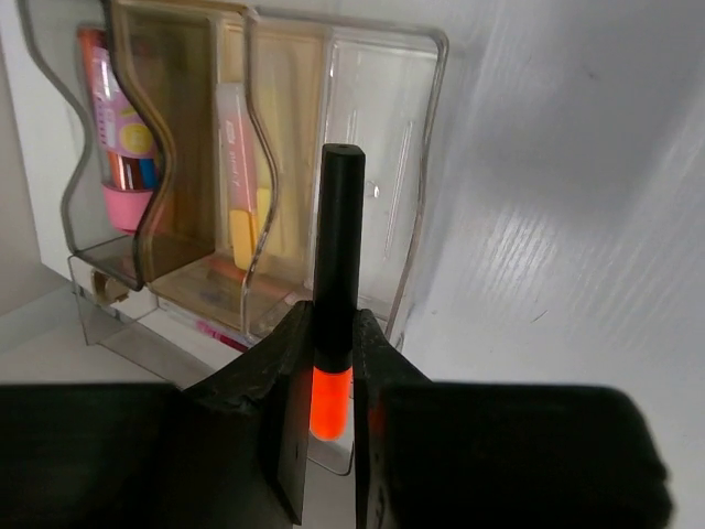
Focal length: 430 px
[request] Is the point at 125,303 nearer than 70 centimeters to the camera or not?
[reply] Yes.
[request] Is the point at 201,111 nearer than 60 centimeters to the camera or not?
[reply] Yes.
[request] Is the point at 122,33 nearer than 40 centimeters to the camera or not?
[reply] Yes.
